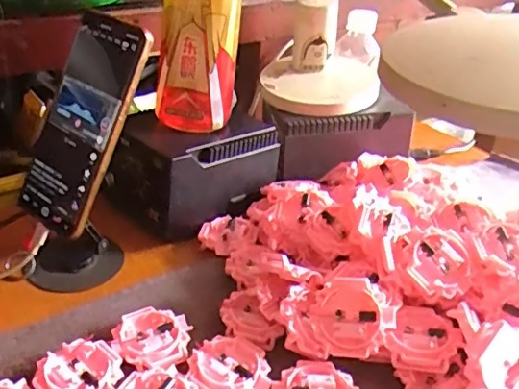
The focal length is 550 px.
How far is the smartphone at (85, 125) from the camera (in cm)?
42.2
